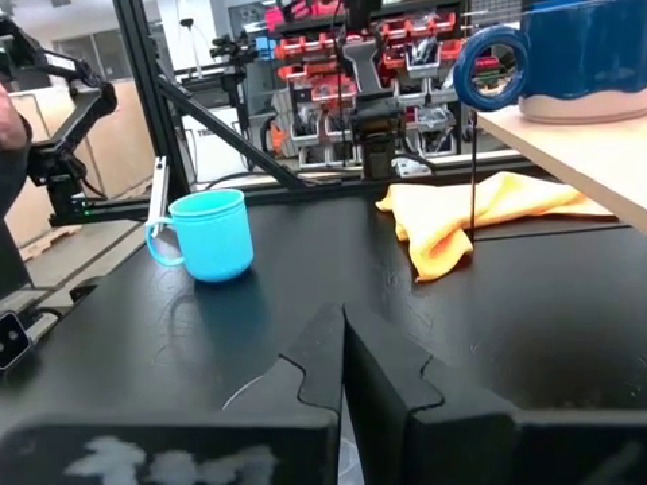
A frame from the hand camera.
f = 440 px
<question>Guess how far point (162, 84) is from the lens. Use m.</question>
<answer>0.717 m.</answer>
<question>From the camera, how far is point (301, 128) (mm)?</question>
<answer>2770 mm.</answer>
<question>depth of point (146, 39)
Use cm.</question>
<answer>69.3 cm.</answer>
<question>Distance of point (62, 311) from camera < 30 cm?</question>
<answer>No.</answer>
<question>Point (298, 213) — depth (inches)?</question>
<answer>27.8 in.</answer>
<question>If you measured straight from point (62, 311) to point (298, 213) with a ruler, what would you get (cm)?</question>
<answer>36.4 cm.</answer>
